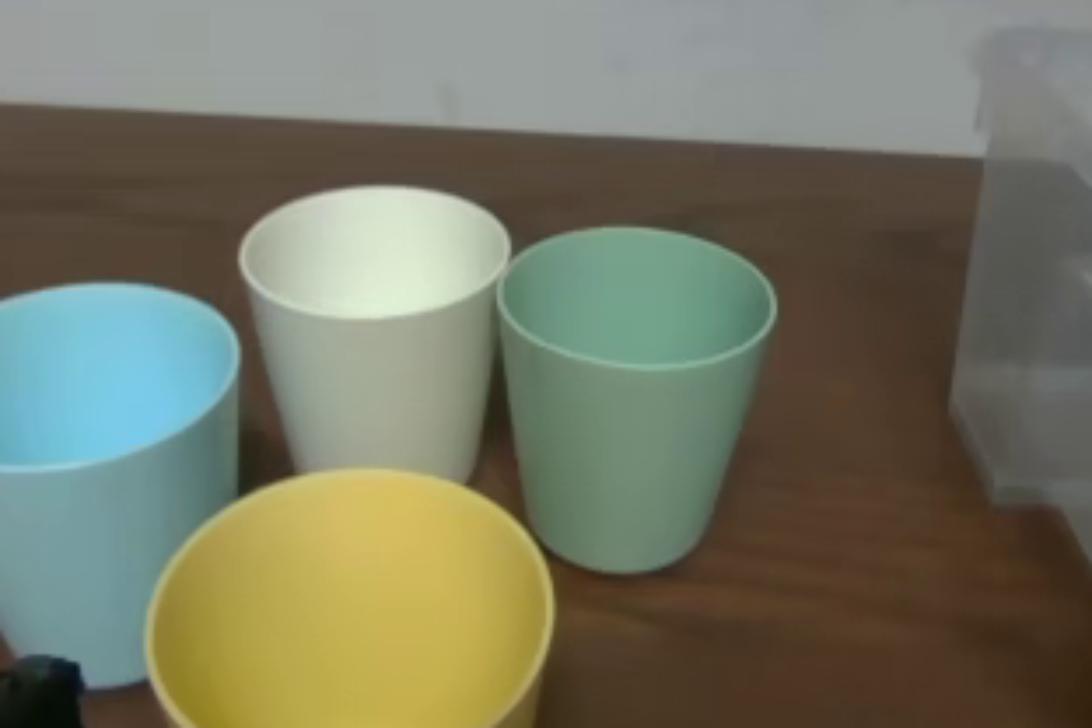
Starting above the yellow cup at column 348, row 631, does the gripper need to move right in the image to reach the blue cup at column 68, row 390?
Answer:
No
If the image were flipped left-to-right, on which side of the blue cup at column 68, row 390 would the teal cup at column 638, row 306 be, left or right?
Answer:
Left
To tow the yellow cup at column 348, row 631 farther from the teal cup at column 638, row 306, which way should the robot drag it, right or left?
Answer:
Left
